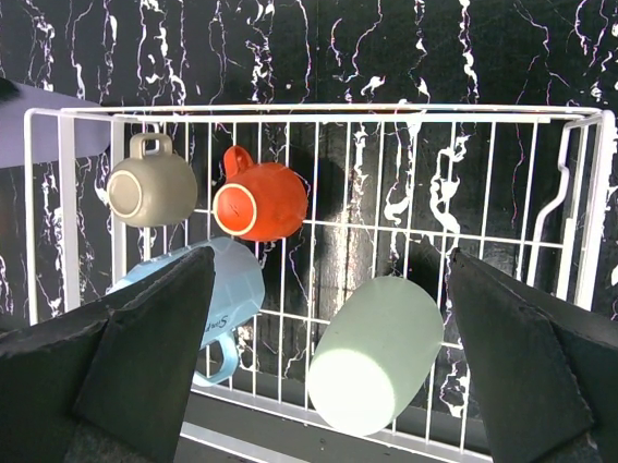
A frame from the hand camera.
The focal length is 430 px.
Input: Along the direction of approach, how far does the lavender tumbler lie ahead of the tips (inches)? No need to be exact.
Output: 8 inches.
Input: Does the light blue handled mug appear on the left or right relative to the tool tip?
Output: Left.
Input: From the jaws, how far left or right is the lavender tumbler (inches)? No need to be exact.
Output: Left 11 inches.
